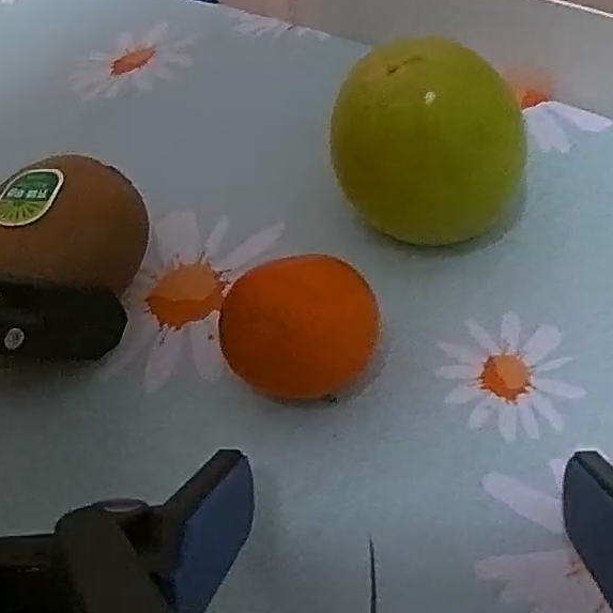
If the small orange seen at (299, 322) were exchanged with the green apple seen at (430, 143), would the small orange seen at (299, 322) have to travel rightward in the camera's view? yes
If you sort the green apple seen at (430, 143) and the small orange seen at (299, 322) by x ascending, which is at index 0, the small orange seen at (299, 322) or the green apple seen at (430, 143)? the small orange
